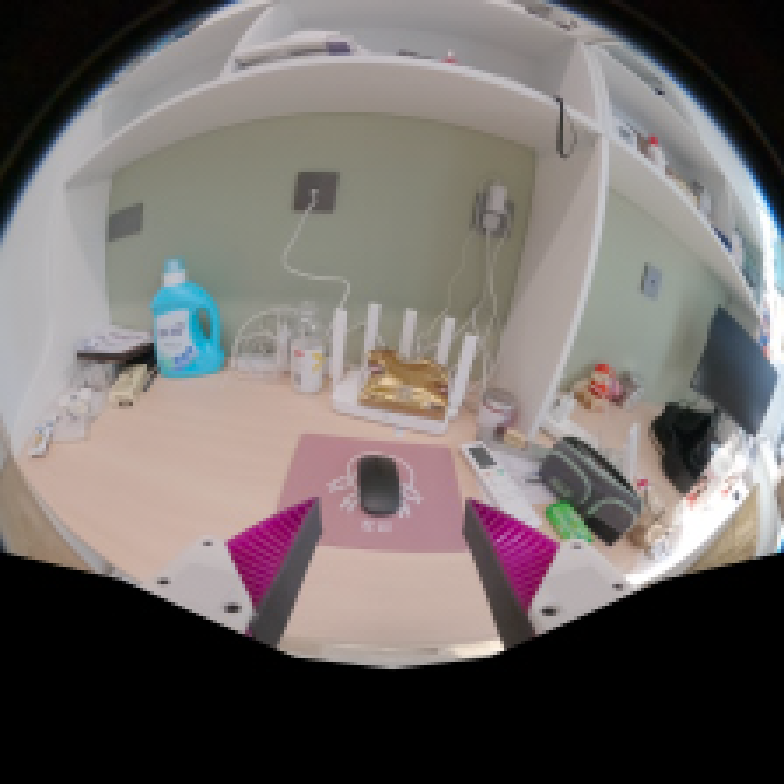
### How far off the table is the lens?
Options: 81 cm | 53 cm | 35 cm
35 cm

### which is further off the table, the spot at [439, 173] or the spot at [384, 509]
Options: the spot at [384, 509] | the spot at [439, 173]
the spot at [439, 173]

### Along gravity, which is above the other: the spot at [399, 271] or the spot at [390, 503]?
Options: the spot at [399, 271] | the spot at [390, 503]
the spot at [399, 271]

